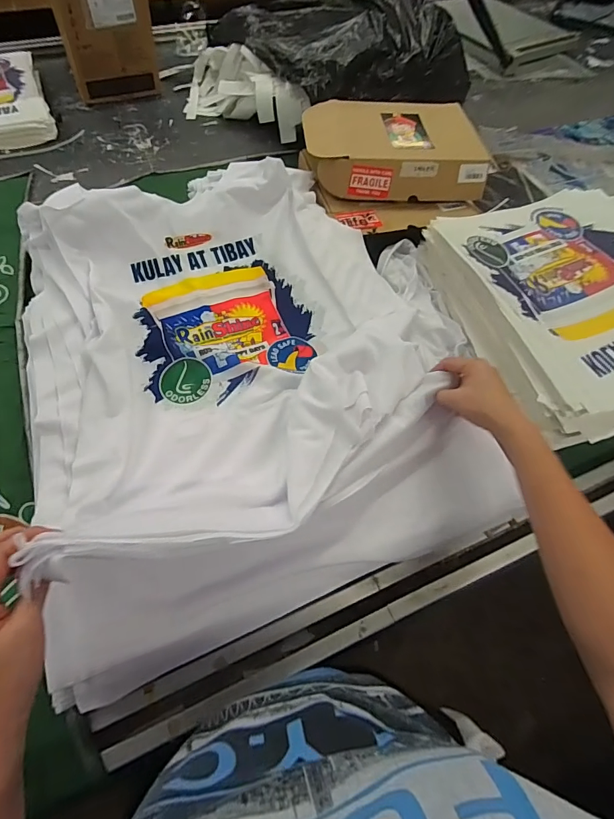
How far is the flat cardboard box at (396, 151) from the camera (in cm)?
80.1
